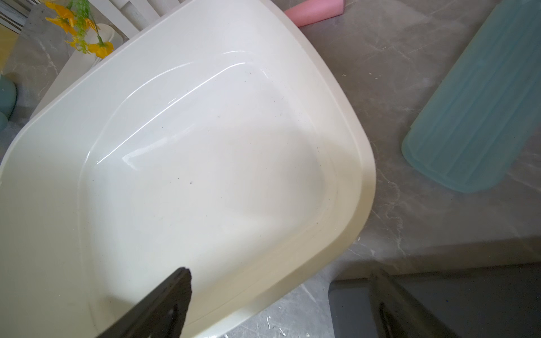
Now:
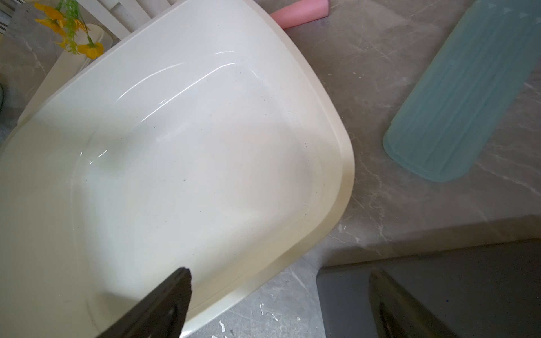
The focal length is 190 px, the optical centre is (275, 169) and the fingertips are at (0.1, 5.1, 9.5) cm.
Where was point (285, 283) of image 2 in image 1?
[293, 296]
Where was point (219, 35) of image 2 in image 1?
[229, 33]
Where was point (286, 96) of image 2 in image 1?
[298, 97]
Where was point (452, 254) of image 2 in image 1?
[482, 274]
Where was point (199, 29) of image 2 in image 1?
[209, 27]
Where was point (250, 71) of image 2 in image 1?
[260, 71]
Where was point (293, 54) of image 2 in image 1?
[308, 52]
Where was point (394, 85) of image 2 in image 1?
[413, 86]
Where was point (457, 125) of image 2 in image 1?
[486, 131]
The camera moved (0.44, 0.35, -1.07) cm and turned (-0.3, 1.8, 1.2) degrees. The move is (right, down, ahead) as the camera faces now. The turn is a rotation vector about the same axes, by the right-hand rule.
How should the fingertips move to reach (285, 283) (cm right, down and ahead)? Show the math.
Same point in image 1: (293, 296)
Lens distortion: small, but non-square pixels can throw off triangulation
Depth by eye ≈ 19.8 cm
Right of the camera ≈ 1.0 cm
Down from the camera ≈ 11.1 cm
From the fingertips = (right, down, depth) − fingertips = (1.0, 11.1, 19.8) − (0.1, 5.1, 9.5) = (0.9, 6.0, 10.3) cm
Between the fingers? no
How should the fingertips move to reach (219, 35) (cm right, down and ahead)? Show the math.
Same point in image 1: (229, 33)
Lens distortion: small
Corrected for the turn = (229, 33) rotated by (0.3, -1.8, -1.2) degrees = (220, 31)
Shift in y = 31 − 35 = -4 px, too small to triangulate
Depth by eye ≈ 24.0 cm
Right of the camera ≈ -7.1 cm
Down from the camera ≈ -15.9 cm
From the fingertips = (right, down, depth) − fingertips = (-7.1, -15.9, 24.0) − (0.1, 5.1, 9.5) = (-7.2, -21.0, 14.5) cm
Between the fingers? no
